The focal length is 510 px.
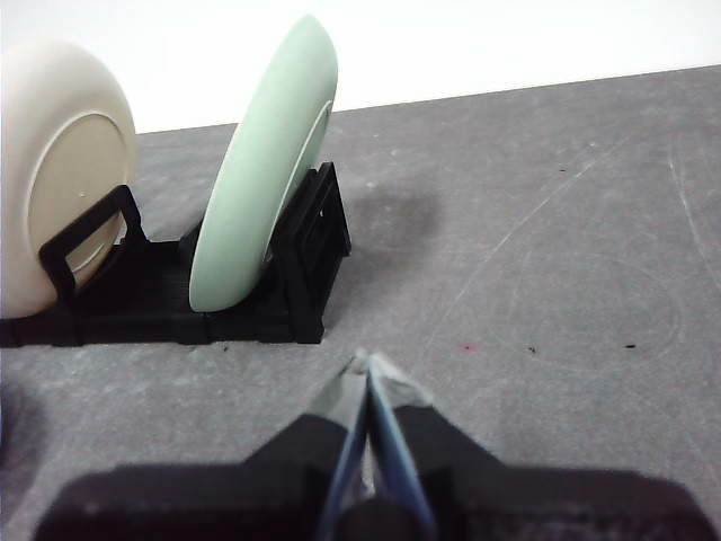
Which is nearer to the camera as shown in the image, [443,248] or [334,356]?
[334,356]

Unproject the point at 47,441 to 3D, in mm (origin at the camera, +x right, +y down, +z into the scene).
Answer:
(-187, 100, 296)

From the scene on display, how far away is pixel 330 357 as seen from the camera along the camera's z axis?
1.049 ft

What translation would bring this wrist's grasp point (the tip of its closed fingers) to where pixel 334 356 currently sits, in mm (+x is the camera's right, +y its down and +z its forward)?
(-22, 30, 187)

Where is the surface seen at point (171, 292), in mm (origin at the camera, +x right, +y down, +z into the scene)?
(-157, 19, 405)

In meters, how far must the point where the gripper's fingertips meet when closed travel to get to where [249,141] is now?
0.148

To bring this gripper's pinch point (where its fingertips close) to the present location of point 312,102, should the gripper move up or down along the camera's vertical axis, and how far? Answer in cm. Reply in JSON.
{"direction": "up", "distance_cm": 11.5}

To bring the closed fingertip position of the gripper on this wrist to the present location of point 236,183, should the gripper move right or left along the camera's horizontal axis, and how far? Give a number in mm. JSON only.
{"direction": "left", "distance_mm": 63}

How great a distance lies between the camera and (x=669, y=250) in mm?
354

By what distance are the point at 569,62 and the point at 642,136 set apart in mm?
226

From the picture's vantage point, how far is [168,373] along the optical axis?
33.0cm

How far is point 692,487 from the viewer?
21.6 cm

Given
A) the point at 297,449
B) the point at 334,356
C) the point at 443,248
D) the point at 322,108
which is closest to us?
the point at 297,449

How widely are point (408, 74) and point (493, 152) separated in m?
0.249

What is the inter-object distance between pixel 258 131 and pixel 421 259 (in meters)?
0.190

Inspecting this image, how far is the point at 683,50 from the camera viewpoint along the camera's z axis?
2.176ft

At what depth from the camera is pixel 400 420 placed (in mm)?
94

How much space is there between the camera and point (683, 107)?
0.562m

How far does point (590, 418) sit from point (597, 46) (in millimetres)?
592

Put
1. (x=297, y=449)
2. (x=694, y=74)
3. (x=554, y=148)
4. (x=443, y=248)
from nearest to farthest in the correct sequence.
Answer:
1. (x=297, y=449)
2. (x=443, y=248)
3. (x=554, y=148)
4. (x=694, y=74)

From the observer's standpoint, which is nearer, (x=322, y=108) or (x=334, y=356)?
(x=322, y=108)

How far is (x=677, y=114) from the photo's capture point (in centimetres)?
54.9

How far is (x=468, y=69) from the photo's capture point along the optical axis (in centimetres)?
71.2

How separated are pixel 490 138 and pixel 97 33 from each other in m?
0.596

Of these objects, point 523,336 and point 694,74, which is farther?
point 694,74

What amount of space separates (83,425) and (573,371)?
0.285 meters

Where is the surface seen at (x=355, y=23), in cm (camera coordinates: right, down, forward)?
(-1.9, -33.7, 69.8)
